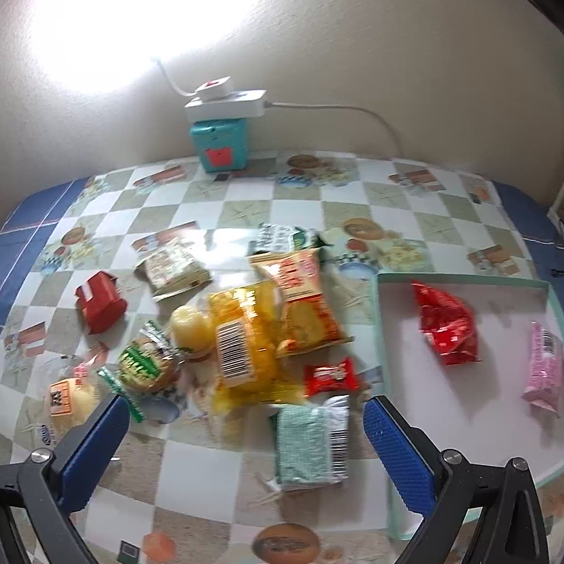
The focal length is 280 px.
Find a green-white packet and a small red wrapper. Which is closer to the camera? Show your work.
Green-white packet: pixel (310, 442), depth ≈ 18.0 cm
Small red wrapper: pixel (331, 378), depth ≈ 21.4 cm
Comparison: 18.0 < 21.4
Closer: green-white packet
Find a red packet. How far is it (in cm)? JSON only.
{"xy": [448, 327], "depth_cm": 20.1}
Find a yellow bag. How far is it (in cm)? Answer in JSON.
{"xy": [246, 343], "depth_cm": 21.1}
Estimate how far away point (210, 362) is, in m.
0.25
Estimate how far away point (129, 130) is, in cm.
41.4
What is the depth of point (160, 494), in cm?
19.2
